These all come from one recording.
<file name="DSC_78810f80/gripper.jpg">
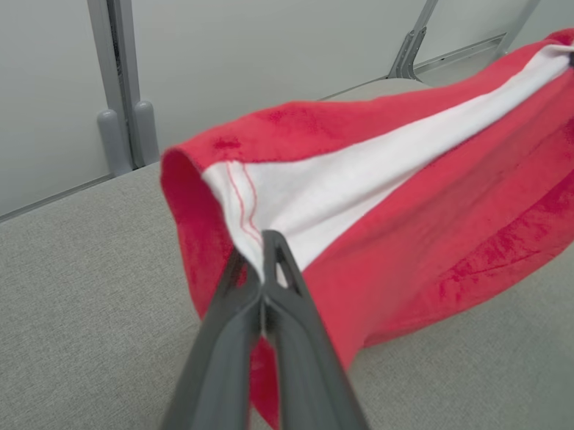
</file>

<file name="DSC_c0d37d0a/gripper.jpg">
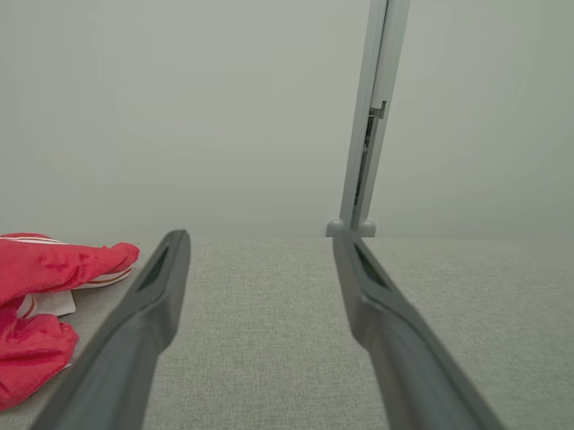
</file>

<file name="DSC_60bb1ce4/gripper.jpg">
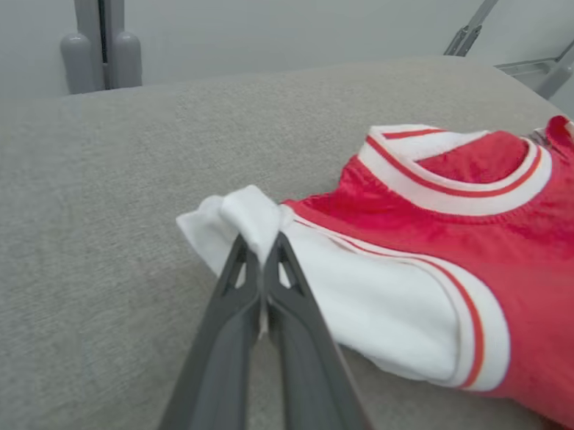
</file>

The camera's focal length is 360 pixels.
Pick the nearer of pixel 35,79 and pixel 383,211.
pixel 383,211
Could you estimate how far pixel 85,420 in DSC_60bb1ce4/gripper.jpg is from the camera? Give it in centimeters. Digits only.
12.5
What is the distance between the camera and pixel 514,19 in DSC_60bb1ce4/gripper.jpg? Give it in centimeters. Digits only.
104.5
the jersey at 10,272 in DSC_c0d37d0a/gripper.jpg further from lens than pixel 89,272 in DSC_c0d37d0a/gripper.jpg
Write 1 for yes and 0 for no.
0
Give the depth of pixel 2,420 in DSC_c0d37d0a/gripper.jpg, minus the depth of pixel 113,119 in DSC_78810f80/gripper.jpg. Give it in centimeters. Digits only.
-45.2
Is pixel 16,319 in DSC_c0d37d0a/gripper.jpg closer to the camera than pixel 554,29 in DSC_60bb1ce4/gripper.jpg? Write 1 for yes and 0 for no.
1
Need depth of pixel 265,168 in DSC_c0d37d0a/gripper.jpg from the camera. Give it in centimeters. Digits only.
74.2
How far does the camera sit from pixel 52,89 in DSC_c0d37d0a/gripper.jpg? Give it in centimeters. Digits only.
62.9
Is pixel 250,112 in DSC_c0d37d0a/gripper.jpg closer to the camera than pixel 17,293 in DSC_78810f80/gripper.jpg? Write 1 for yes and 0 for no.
0
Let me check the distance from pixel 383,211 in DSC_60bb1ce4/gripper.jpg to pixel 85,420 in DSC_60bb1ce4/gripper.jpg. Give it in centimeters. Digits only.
16.1
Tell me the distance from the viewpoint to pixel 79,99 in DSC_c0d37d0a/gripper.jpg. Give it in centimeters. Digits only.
64.3
